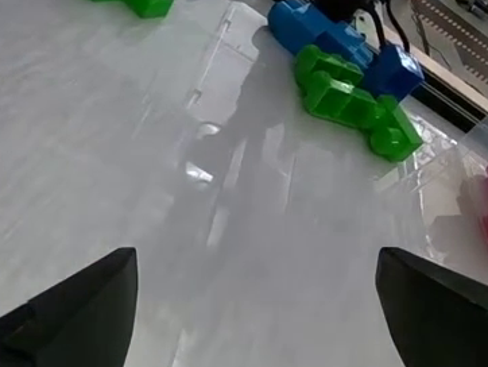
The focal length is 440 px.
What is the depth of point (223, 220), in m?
0.288
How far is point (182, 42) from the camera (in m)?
0.393
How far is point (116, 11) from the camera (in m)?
0.372
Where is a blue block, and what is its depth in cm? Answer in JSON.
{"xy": [395, 74], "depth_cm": 44.7}
